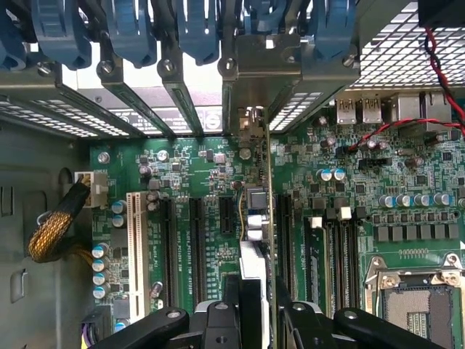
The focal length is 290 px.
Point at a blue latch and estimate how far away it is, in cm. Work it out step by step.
Location: (200, 29)
Opposite edges: (178, 33), (216, 30)
Size in the image = sqrt((216 - 178)^2 + (33 - 30)^2) = 38 px
True size ≈ 1.1 cm
Distance = focal length * true size / size in the image = 290 * 1.1 / 38 = 8.4 cm
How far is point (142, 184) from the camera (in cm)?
20.3
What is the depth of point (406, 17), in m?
0.097
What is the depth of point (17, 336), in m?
0.138
